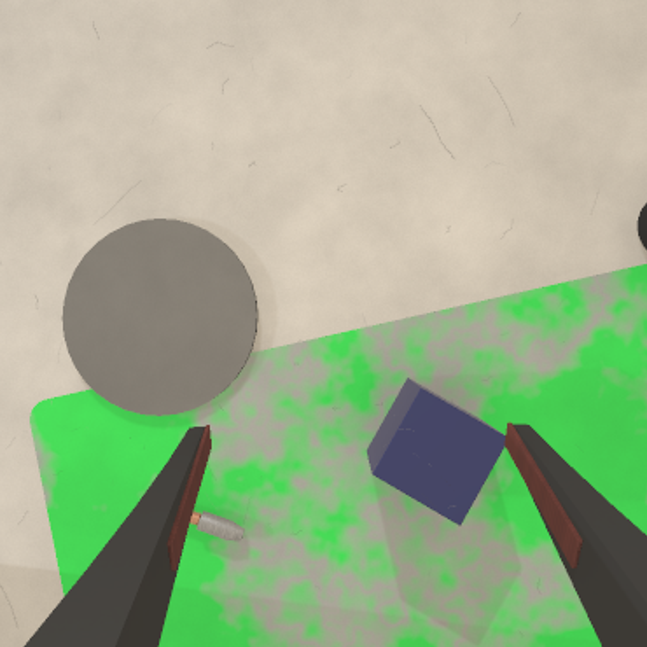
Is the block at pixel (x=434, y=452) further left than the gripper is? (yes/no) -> no
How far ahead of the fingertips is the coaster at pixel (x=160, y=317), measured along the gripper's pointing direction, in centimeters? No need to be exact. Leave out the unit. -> 13
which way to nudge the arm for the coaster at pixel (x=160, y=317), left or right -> left
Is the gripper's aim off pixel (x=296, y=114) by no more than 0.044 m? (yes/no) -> no
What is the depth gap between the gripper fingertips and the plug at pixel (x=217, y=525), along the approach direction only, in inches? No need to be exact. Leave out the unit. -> 3
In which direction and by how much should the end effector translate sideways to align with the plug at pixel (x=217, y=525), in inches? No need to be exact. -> left: 2
